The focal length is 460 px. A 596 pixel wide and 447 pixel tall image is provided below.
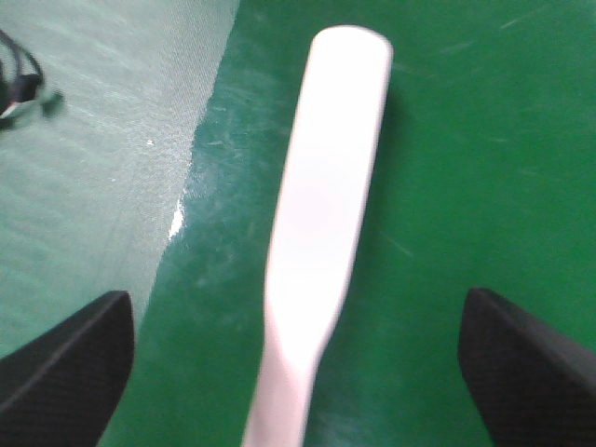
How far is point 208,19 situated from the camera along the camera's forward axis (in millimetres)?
268

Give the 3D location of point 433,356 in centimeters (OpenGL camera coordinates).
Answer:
(7.6, -8.3, -26.0)

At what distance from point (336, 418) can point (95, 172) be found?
0.634ft

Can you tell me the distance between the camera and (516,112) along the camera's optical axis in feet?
0.879

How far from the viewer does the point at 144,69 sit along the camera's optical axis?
0.872ft

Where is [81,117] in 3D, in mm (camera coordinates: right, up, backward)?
(-122, 51, -263)

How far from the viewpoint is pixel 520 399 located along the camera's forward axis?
0.083 meters

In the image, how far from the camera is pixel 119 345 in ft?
0.324

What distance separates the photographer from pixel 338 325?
26.1 centimetres

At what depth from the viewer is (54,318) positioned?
25.7 cm

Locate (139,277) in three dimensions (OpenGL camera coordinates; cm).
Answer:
(-8.8, -3.9, -25.9)

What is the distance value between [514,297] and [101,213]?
0.778ft

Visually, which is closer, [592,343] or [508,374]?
[508,374]

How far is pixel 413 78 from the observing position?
0.269m

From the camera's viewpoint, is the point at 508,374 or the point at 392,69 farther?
the point at 392,69

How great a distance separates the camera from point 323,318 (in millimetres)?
203

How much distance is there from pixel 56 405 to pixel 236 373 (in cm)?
19.6

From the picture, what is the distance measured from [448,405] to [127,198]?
214 millimetres

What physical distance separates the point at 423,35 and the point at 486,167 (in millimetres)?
85

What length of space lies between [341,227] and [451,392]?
10.9cm
